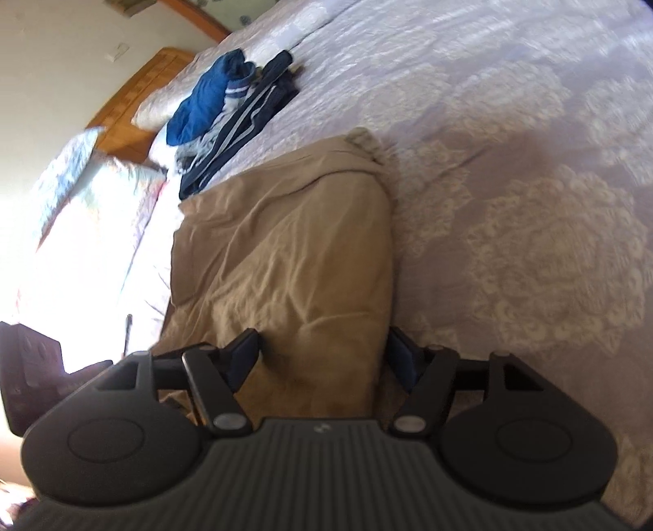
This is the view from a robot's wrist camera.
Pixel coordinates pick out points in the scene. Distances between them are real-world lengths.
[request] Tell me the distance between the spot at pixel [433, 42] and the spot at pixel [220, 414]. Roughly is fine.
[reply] Straight line: 41 centimeters.
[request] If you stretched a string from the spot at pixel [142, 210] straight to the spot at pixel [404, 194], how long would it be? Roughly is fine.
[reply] It comes to 92 centimeters.
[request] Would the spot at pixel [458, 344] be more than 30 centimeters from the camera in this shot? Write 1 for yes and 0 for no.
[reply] 0
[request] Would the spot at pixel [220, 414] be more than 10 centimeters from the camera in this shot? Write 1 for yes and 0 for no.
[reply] 0
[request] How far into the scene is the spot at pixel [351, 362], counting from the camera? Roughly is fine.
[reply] I'd estimate 12 centimeters.
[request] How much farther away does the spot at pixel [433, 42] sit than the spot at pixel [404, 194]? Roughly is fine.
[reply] About 7 centimeters.
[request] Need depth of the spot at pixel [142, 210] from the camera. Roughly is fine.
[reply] Roughly 86 centimeters from the viewpoint.
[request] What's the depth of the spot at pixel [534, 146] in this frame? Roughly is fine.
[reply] Maybe 15 centimeters.
